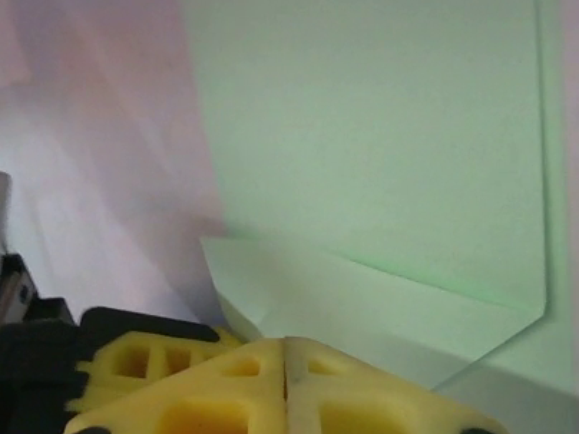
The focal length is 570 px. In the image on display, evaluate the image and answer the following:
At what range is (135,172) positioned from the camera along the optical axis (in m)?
0.208

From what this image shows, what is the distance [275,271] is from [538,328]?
0.242 ft

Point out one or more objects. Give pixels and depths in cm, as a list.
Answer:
- sheet [381, 80]: 10.3 cm

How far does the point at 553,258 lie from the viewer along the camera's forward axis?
0.089 metres

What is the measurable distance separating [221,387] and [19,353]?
0.094 meters

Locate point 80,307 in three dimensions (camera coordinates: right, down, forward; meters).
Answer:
(-0.125, 0.054, 0.341)

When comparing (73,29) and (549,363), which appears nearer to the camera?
(549,363)

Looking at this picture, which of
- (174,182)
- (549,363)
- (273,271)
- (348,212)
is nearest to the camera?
(549,363)

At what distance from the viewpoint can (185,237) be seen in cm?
19.2

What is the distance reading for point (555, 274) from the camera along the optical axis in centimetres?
9.0

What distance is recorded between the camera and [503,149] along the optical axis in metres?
0.089

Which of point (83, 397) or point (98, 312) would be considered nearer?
point (83, 397)

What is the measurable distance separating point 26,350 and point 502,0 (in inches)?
5.38

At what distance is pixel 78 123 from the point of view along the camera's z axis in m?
0.243

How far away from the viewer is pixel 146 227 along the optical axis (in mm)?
216

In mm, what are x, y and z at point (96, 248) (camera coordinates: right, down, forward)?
(-95, 15, 278)

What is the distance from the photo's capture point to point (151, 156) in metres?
0.194

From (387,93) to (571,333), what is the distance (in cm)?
5.0
